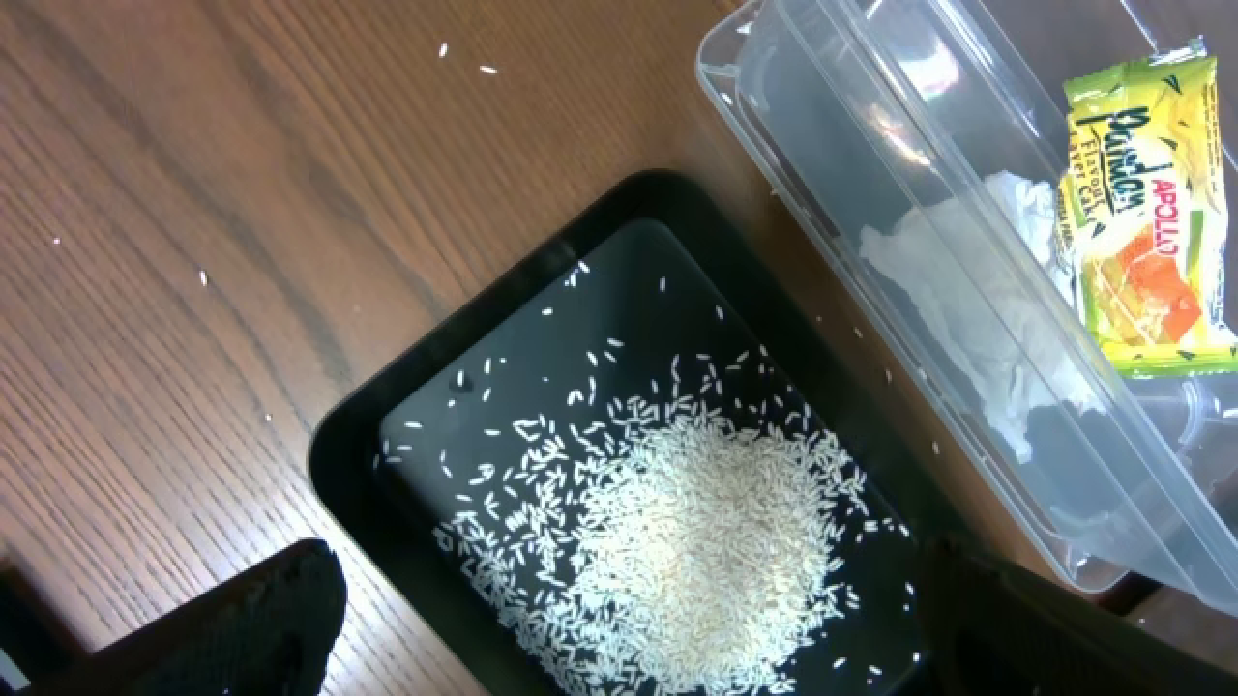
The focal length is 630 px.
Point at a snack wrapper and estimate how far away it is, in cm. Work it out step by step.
Position in the image: (1142, 190)
Endpoints: (1129, 63), (1153, 374)
Apparent size = √((1153 − 1129)² + (374 − 63)²) = 312 px
Actual size ≈ 13.0 cm
Depth = focal length × actual size ÷ apparent size = 630 × 13.0 ÷ 312 = 26.2 cm
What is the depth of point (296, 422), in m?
0.265
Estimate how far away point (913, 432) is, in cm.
30.2
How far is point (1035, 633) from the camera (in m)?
0.069
